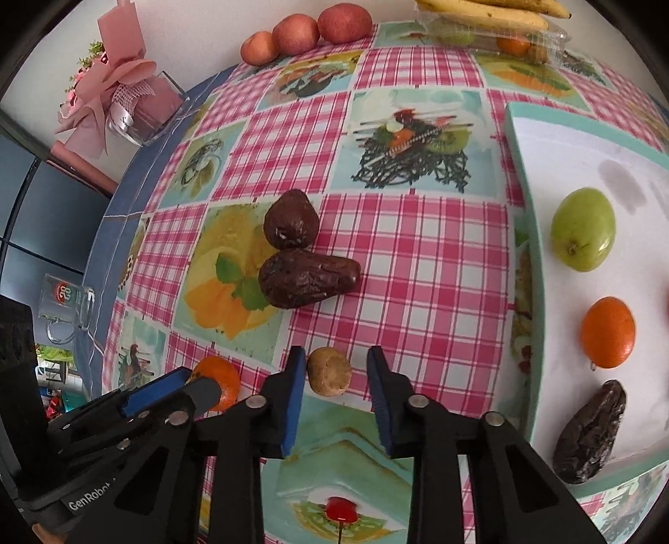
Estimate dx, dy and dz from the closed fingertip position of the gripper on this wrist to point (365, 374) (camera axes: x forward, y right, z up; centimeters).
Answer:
(0.3, 1.6, -1.0)

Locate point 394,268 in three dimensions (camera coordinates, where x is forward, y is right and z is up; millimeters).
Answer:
(142, 34, 11)

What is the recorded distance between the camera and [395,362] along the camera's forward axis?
0.128 m

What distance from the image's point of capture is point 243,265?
7.17 inches

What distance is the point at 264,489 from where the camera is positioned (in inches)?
5.04

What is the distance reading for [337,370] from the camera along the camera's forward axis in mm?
117

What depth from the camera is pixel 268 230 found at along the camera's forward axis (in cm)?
14.9

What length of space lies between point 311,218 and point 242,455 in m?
0.128

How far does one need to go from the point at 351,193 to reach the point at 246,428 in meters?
0.151

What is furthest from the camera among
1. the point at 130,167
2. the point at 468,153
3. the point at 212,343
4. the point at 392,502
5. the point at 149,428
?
the point at 130,167

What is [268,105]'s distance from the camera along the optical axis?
23.6 centimetres

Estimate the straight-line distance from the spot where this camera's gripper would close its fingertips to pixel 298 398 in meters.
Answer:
0.041

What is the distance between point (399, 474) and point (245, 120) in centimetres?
35.7

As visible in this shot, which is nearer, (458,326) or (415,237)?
(458,326)

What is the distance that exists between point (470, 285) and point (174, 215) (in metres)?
0.292

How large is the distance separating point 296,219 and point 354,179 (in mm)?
57

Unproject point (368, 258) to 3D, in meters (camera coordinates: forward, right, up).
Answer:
(0.149, 0.021, 0.017)

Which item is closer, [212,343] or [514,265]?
[514,265]

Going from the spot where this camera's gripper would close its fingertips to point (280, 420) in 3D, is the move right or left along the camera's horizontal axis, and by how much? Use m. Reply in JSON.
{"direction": "left", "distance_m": 0.018}

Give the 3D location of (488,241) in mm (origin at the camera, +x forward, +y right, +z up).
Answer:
(126, 89, 26)

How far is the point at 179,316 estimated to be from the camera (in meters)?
0.196

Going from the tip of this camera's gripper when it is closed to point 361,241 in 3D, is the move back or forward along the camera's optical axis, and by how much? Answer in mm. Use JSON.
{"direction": "forward", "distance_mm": 24}

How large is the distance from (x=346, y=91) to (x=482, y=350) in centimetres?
24.5

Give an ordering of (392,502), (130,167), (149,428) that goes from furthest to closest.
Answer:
(130,167) → (392,502) → (149,428)

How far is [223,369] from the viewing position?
14.5cm

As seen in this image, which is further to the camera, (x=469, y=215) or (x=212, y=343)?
(x=212, y=343)

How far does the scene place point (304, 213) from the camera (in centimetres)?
14.6
